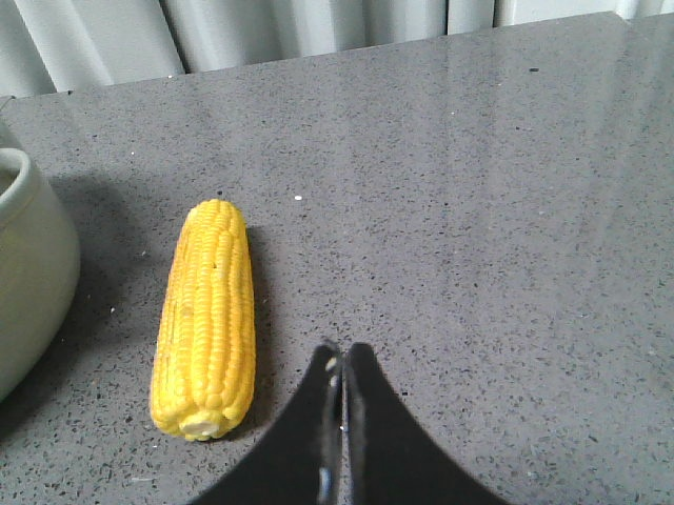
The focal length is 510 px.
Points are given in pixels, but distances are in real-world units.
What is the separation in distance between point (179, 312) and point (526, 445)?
183 millimetres

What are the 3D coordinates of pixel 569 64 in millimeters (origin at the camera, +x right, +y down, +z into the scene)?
(220, -171, 503)

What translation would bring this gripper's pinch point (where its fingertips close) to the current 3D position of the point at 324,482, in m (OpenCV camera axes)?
(-0.003, -0.001, -0.050)

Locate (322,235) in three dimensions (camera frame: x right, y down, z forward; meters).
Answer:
(-0.013, -0.004, 0.369)

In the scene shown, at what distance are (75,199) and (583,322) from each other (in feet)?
1.30

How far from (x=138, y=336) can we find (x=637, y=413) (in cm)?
27.9

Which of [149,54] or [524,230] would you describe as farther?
[149,54]

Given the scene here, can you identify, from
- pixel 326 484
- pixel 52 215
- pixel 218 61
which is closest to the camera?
pixel 326 484

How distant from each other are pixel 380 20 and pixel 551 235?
366 millimetres

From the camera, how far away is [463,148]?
1.390ft

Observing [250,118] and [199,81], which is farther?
[199,81]

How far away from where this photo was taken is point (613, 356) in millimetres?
274

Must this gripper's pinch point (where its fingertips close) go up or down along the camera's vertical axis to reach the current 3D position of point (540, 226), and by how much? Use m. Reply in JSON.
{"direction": "up", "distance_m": 0.042}

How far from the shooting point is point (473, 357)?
283 mm

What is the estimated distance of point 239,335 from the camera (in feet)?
0.87

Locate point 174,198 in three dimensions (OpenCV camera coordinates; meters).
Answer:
(-0.136, -0.035, 0.423)

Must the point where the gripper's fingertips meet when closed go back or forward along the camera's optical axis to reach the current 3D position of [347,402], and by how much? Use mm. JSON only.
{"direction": "back", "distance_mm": 20}

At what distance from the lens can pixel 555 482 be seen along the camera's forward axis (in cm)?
23.2

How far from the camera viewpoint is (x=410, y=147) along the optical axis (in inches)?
17.09

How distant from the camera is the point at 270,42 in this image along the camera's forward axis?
23.81 inches

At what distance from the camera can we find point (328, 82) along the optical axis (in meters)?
0.54

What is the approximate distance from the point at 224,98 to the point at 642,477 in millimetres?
474

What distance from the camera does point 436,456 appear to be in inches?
2.85

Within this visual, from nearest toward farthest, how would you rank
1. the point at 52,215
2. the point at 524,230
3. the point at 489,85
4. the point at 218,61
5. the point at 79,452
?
the point at 79,452 → the point at 52,215 → the point at 524,230 → the point at 489,85 → the point at 218,61

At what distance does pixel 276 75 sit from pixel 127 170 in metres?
0.20

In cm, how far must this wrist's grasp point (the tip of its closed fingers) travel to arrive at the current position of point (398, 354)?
17.9

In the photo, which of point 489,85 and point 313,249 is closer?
point 313,249
